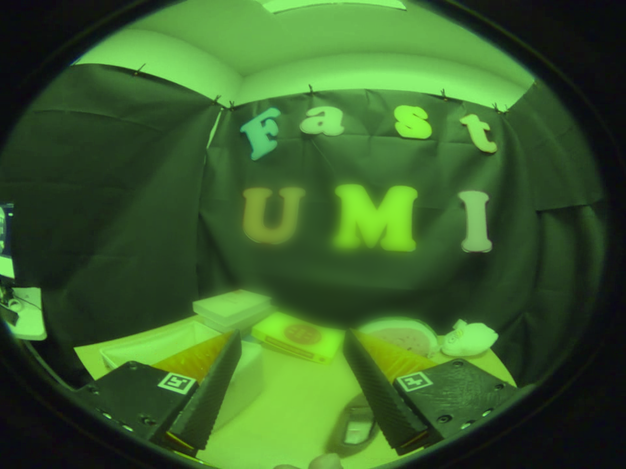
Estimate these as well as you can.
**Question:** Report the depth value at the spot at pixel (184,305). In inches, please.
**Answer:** 38.4 inches

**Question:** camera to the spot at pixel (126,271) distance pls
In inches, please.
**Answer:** 27.7 inches

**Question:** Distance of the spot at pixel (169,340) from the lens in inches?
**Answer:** 12.8 inches

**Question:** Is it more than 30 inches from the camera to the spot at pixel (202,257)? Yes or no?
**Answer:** yes

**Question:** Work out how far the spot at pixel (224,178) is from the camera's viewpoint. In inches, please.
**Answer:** 42.5 inches

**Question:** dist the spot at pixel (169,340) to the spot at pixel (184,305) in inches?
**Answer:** 31.4 inches

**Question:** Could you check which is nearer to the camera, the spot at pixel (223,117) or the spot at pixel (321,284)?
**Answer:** the spot at pixel (321,284)

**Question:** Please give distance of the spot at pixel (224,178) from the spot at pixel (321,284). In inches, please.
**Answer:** 33.0 inches

